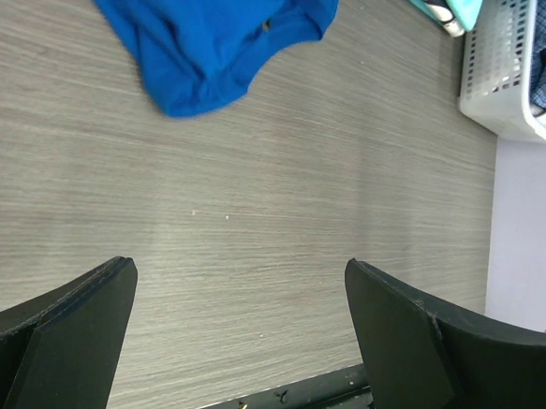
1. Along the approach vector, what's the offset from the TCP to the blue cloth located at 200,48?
about 20.2 centimetres
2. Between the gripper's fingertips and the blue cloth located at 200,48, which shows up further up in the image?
the blue cloth located at 200,48
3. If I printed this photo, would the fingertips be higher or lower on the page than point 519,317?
higher
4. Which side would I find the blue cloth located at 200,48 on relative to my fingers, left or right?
left
